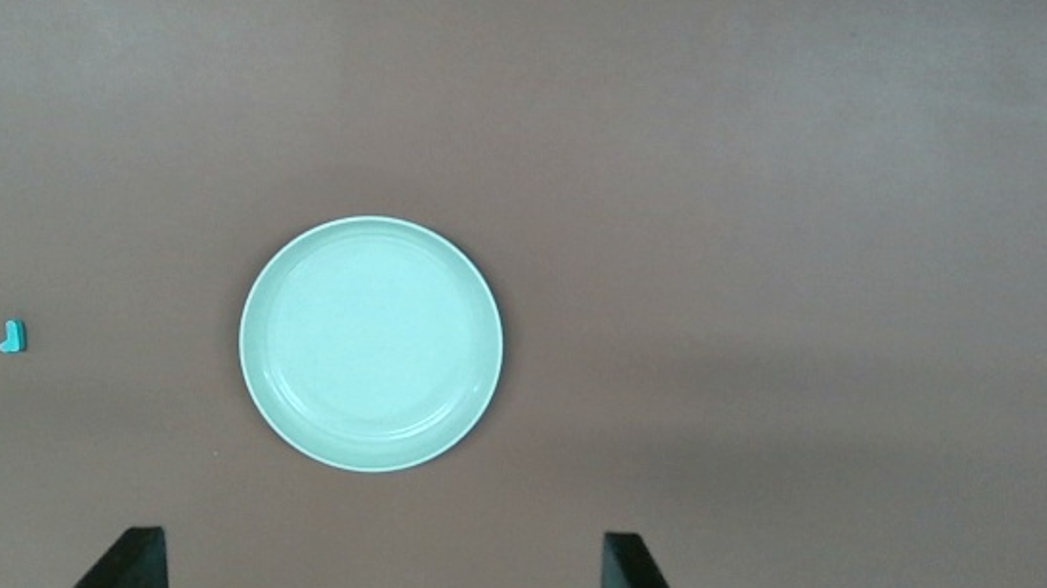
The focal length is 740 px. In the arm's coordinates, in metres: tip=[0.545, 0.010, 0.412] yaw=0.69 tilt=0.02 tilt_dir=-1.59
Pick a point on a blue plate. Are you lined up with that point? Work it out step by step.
Blue plate: at (369, 323)
Spot straight below the gripper: (429, 285)
Error right in the image ≈ -0.047 m
Error up in the image ≈ -0.030 m
Image right, in the arm's axes = (cos(yaw), sin(yaw)) = (cos(0.69), sin(0.69)) = (0.771, 0.637)
Image up, in the arm's axes = (-sin(yaw), cos(yaw)) = (-0.637, 0.771)
Move = error right · image right + error up · image up = -0.047 · (0.771, 0.637) + (-0.030) · (-0.637, 0.771) = (-0.017, -0.053) m
Target = tip + move = (0.545, 0.010) + (-0.017, -0.053) = (0.528, -0.043) m
Distance to move = √((-0.017)² + (-0.053)²) = 0.056 m
Lined up (within 0.02 m)? 0.056 ≥ 0.02, so no
